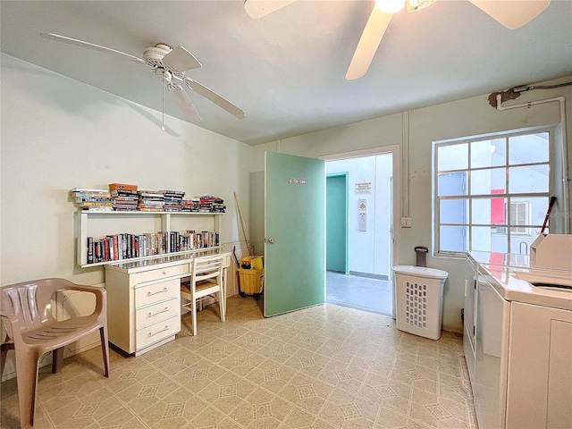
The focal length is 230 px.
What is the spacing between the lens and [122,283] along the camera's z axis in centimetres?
202

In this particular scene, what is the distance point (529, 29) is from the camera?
1448 mm

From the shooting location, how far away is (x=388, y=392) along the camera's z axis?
1620mm

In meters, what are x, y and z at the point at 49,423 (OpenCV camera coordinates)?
(-1.40, 1.23, 1.38)

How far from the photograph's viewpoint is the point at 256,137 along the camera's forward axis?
3633 millimetres

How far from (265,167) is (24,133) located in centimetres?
207

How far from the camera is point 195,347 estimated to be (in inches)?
86.0

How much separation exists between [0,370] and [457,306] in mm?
3792

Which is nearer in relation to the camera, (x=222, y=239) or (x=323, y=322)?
(x=323, y=322)

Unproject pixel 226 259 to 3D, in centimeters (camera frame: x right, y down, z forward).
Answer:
(-72, 55, 283)

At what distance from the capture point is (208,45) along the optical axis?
1612 millimetres

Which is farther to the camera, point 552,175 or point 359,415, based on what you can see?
point 552,175

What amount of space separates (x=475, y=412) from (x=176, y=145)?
3617 mm

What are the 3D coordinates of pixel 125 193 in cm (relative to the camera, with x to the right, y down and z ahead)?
(-159, -21, 231)

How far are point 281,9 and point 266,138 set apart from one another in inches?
95.6

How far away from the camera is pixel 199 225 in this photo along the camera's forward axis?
3238 millimetres

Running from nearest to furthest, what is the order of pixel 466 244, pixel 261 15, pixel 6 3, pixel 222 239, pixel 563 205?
1. pixel 261 15
2. pixel 6 3
3. pixel 563 205
4. pixel 466 244
5. pixel 222 239

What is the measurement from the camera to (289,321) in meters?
2.74

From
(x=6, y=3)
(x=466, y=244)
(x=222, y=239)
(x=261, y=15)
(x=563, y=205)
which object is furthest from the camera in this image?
(x=222, y=239)

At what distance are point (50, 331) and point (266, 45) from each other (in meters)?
2.52

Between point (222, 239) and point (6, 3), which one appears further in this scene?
point (222, 239)

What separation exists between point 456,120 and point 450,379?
239 cm

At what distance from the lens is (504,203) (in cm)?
238
